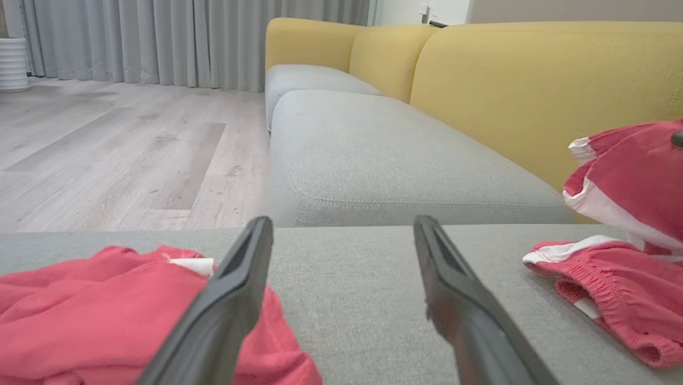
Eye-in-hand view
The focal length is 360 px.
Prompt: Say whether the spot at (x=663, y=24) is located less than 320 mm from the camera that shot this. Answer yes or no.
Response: no

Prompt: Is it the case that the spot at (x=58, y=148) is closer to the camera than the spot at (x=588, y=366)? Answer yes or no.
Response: no

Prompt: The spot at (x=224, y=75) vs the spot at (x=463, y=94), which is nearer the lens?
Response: the spot at (x=463, y=94)

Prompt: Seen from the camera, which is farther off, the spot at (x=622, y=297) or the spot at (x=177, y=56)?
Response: the spot at (x=177, y=56)

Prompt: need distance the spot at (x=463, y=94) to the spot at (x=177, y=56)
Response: 2865 mm

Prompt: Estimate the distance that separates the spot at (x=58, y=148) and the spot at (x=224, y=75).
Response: 2006 mm

